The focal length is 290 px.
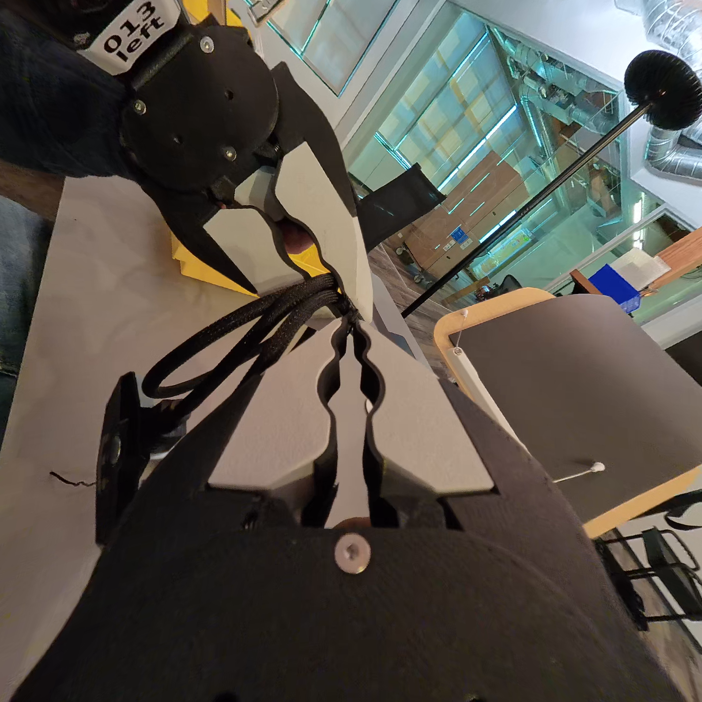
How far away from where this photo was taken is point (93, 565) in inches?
7.90

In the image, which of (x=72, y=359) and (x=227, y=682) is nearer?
(x=227, y=682)

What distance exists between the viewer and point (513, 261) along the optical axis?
4802mm

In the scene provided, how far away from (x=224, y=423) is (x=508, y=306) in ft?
1.731

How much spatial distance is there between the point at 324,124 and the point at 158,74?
0.245 feet

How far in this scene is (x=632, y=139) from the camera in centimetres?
279.5

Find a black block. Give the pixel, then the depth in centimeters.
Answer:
[114,437], 13.9 centimeters

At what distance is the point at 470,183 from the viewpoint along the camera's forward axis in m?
3.673

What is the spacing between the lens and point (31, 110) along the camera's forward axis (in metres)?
0.181

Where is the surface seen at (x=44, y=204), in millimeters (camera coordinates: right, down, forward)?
(-1117, -534, 1073)

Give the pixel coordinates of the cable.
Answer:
[235, 342]

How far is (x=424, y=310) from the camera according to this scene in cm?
364.4

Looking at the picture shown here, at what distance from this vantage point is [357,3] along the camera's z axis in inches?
145.51

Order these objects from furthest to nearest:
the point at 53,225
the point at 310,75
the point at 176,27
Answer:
1. the point at 310,75
2. the point at 53,225
3. the point at 176,27

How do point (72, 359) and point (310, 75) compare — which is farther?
point (310, 75)

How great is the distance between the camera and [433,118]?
4.842 meters

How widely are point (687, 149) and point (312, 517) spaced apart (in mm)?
4314

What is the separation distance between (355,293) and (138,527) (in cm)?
12.4

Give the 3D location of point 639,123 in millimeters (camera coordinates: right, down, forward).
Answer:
(2629, -2076, 2682)
